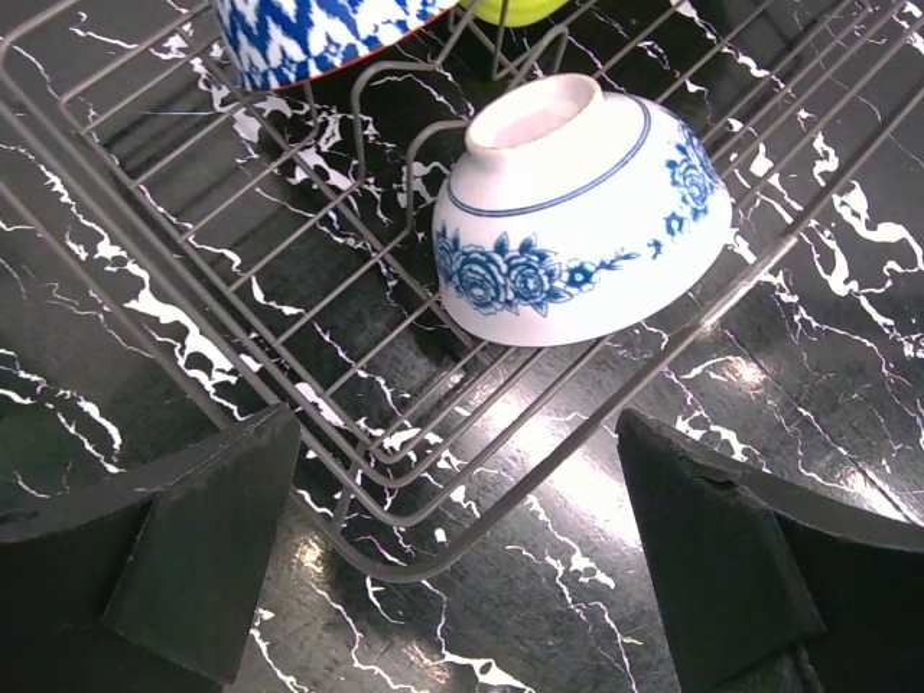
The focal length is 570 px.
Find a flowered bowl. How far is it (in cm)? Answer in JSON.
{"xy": [582, 212], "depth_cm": 17.4}
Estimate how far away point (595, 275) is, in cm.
17.7
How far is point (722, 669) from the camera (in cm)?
9.2
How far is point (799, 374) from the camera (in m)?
0.31
